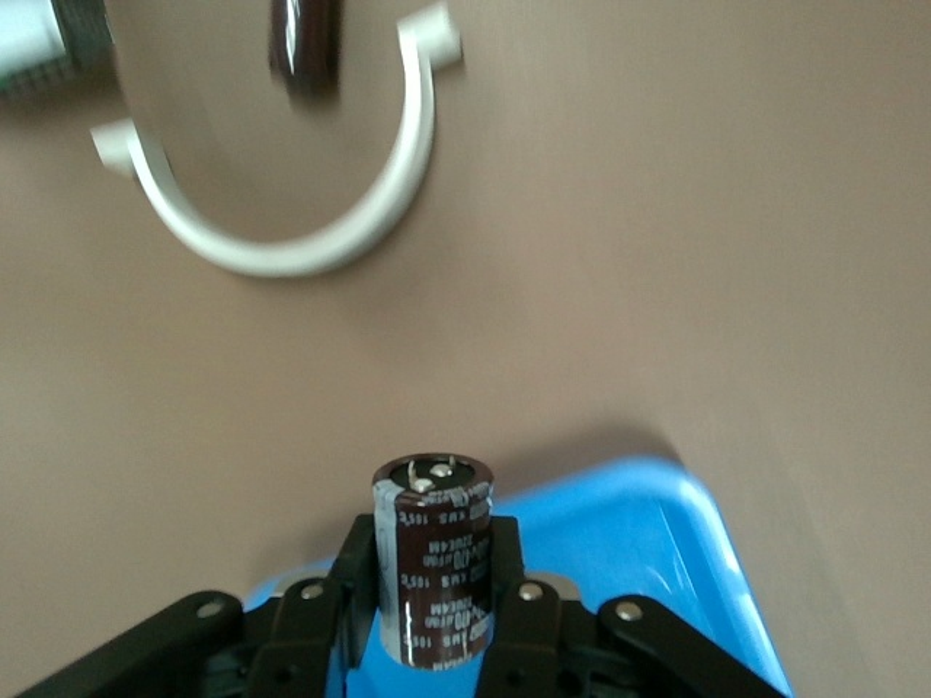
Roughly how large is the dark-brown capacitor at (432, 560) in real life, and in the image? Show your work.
True span ~ 5.2 cm
Edge pixels: (432, 454), (432, 669)
Apparent span = 669 - 454 = 215 px
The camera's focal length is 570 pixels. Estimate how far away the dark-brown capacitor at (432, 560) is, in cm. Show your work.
Depth = focal length * true span / apparent span = 570 * 5.2 / 215 = 13.8 cm
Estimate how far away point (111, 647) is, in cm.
9.9
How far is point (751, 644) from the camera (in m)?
0.258
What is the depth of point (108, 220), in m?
0.324
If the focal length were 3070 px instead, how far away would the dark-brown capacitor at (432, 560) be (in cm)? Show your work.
Depth = focal length * true span / apparent span = 3070 * 5.2 / 215 = 74.3 cm
